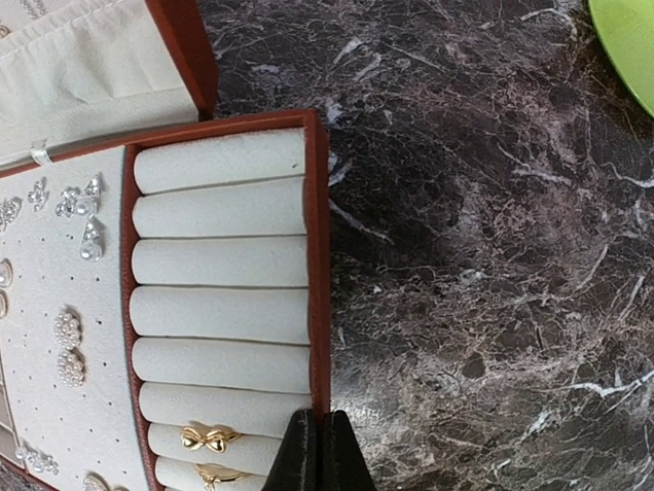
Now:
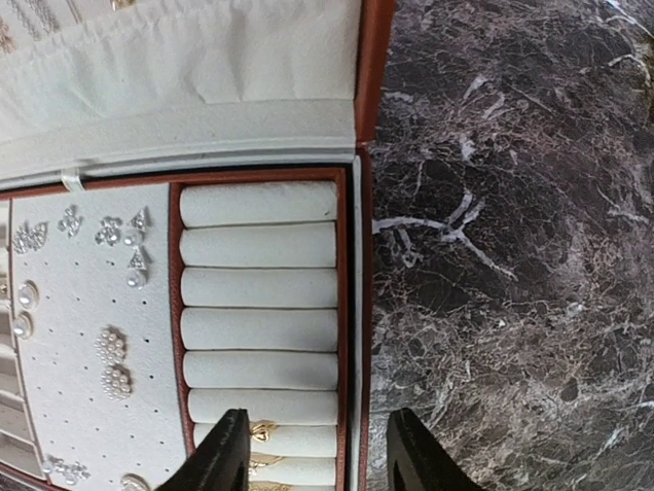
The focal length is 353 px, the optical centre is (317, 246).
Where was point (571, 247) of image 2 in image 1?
[462, 209]
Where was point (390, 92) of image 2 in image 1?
[257, 65]
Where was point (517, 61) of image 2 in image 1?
[401, 21]
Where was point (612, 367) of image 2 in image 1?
[529, 343]
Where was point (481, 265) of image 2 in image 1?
[349, 228]
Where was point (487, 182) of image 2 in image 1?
[355, 143]
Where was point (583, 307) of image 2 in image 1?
[483, 274]
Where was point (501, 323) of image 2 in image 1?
[376, 289]
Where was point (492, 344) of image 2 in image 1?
[367, 311]
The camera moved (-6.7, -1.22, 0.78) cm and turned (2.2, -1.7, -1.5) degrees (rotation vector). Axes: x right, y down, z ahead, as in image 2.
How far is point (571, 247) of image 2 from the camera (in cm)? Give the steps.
In image 1: (462, 209)
Lens distortion: too large to triangulate
Depth ~ 17.7 cm
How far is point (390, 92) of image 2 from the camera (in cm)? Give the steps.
In image 1: (257, 65)
Lens distortion: too large to triangulate
Depth ~ 18.0 cm
